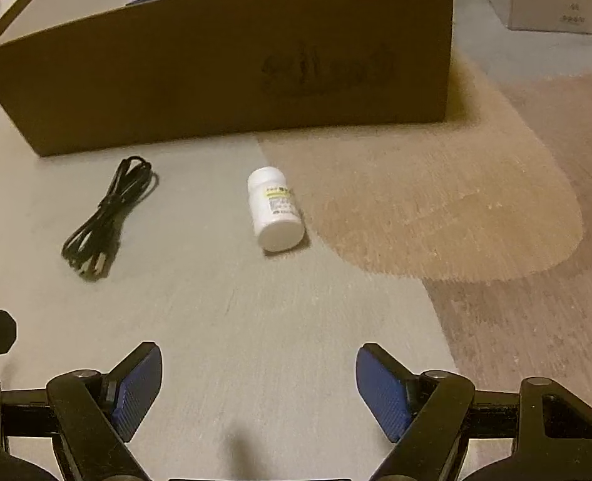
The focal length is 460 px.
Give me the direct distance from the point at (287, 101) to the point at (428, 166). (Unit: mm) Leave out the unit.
103
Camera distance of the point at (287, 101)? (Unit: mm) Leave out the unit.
308
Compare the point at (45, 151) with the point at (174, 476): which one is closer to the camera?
point at (174, 476)
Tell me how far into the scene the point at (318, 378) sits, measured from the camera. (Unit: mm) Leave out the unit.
229
